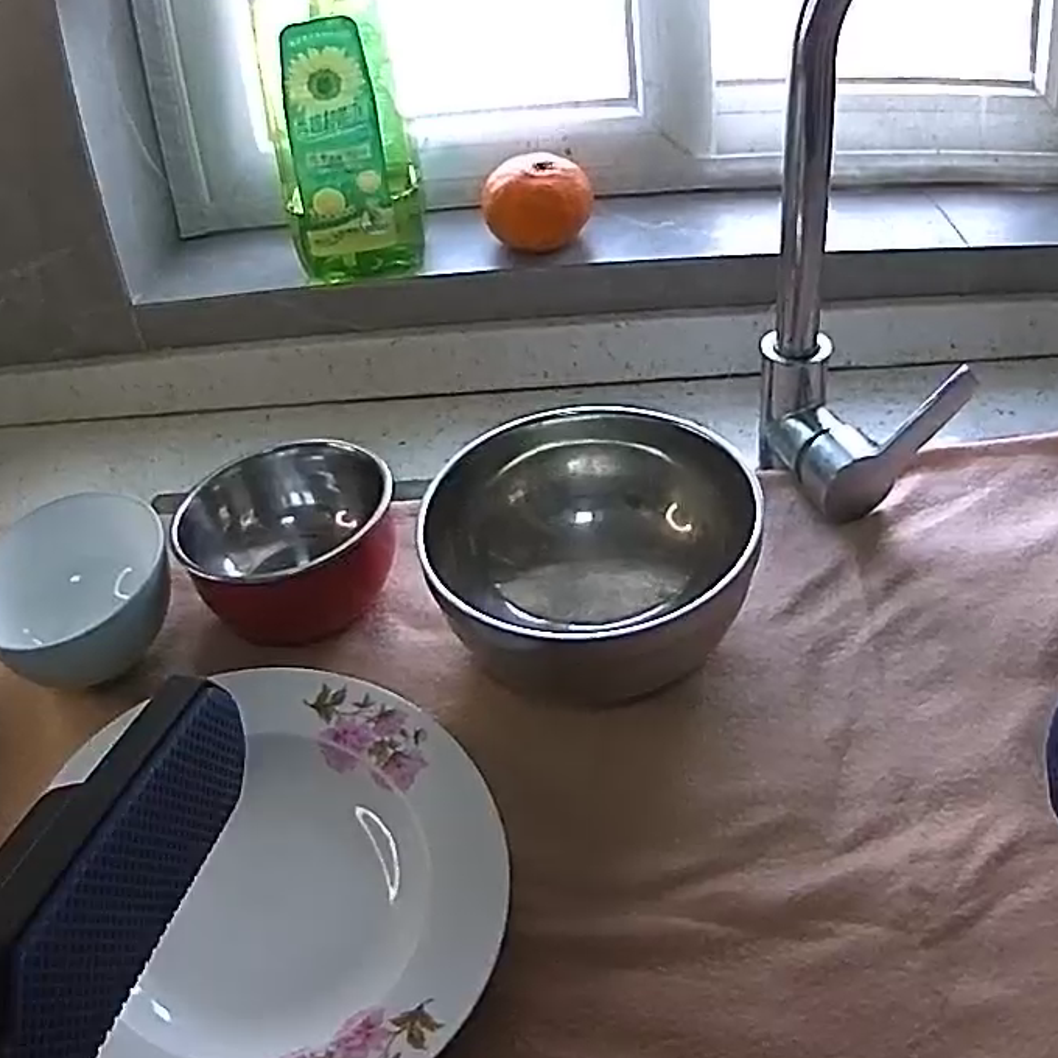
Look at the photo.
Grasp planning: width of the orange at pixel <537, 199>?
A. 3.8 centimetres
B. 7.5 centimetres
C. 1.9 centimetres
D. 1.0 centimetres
B
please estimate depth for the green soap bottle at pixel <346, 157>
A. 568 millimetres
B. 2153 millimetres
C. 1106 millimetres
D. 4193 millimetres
A
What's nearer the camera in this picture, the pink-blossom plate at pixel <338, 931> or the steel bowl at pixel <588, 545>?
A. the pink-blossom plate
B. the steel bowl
A
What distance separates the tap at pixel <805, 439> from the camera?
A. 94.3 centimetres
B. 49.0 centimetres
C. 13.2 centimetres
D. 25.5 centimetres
B
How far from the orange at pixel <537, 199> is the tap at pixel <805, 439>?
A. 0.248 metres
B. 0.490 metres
A
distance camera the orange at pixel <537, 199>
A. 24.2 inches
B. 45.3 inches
A
